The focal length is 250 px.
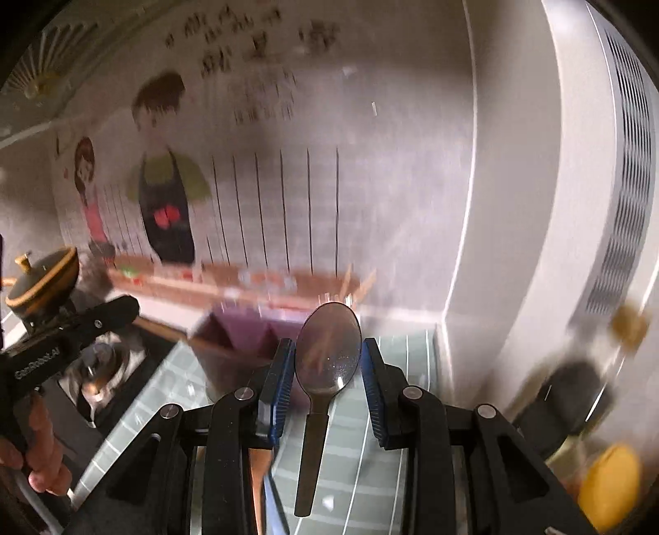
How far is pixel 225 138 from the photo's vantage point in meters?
0.328

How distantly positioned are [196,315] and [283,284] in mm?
227

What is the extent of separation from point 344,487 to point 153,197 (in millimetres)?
593

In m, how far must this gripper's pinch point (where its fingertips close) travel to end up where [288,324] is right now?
0.214

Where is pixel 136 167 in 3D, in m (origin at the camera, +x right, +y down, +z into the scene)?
(-0.411, -0.240, 0.385)

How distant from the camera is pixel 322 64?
0.247 metres

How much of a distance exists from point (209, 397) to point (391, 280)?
0.340 m

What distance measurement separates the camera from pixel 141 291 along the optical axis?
552 mm

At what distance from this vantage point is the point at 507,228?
0.621 ft

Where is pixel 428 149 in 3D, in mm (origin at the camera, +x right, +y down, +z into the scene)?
(130, -170, 281)

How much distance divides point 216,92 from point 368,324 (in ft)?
1.533

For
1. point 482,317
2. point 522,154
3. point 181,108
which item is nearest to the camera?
point 522,154

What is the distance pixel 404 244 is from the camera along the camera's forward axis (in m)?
0.357

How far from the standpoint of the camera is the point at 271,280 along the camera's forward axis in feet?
1.460

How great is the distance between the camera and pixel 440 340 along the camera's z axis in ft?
1.185

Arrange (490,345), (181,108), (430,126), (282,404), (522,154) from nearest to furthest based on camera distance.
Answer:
(282,404), (522,154), (490,345), (430,126), (181,108)

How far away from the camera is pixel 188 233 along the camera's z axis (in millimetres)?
438

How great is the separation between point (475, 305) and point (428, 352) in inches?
5.46

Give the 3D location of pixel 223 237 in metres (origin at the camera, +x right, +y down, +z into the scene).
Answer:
(-0.189, -0.077, 0.423)

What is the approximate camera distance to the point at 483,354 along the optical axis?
8.51 inches

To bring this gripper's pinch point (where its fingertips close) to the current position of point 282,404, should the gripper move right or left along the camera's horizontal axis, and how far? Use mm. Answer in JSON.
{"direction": "left", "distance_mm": 18}

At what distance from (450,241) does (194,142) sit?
17.43 inches

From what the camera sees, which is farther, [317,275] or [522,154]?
[317,275]

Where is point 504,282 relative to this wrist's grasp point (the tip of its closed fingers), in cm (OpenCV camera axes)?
(15.9, -3.5, 6.2)

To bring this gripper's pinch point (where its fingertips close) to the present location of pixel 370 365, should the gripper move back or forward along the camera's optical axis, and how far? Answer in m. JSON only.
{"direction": "back", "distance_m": 0.028}

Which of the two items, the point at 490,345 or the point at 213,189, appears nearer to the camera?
the point at 490,345

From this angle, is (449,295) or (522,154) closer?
(522,154)
